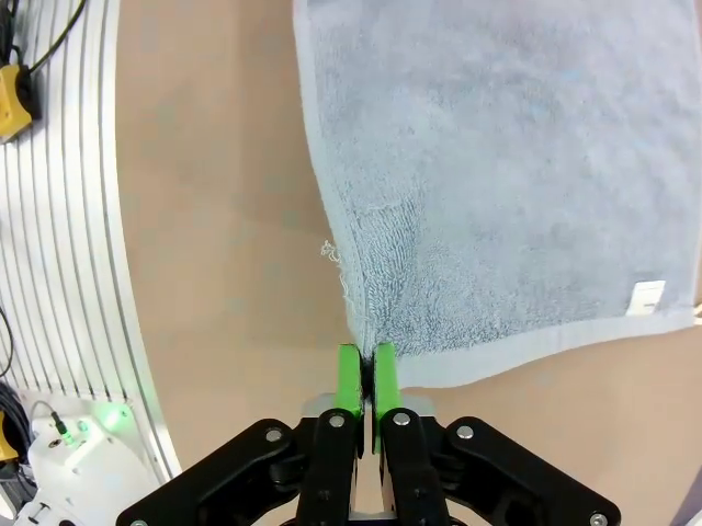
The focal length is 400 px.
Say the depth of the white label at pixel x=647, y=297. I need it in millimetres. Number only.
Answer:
244
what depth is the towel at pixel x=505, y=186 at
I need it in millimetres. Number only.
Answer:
229
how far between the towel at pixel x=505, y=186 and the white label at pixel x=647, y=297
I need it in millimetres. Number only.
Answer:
151
